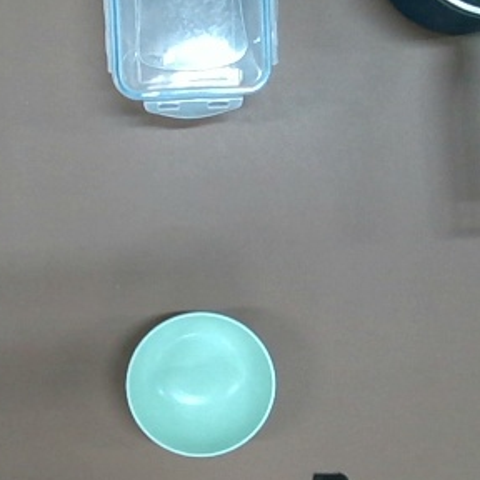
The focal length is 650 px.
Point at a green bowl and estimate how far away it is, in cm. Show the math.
Position in the image: (200, 384)
Edges: (127, 384), (274, 384)
Apparent size = 274 − 127 = 147 px
Actual size ≈ 13.7 cm
Distance from the camera = focal length × actual size / apparent size = 650 × 13.7 / 147 = 60.6 cm
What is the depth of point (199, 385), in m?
0.64
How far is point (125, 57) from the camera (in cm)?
55.0
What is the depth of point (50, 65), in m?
0.60
